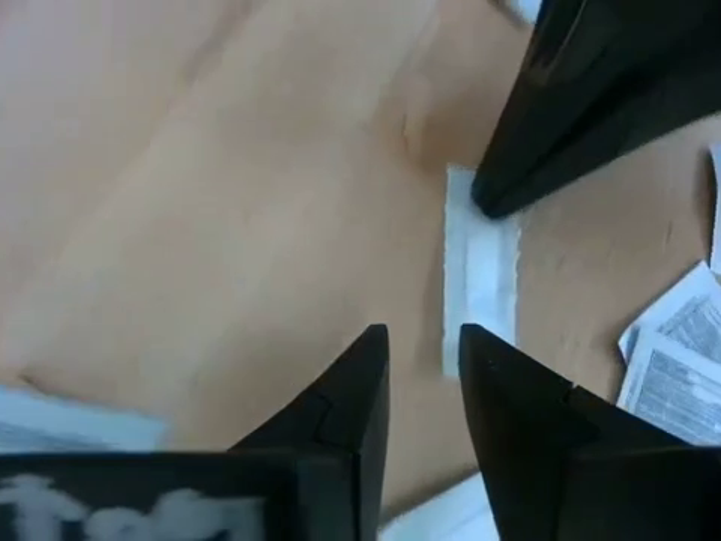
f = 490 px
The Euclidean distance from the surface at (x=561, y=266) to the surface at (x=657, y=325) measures 3.4 cm.
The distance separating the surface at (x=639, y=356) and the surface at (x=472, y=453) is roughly 5.8 cm.
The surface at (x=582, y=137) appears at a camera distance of 11.3 cm.
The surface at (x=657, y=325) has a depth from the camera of 13.9 cm.
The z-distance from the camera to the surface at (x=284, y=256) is 12.1 cm.
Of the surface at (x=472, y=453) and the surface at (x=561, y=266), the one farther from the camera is the surface at (x=561, y=266).
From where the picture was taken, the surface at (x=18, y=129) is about 11.5 cm away.
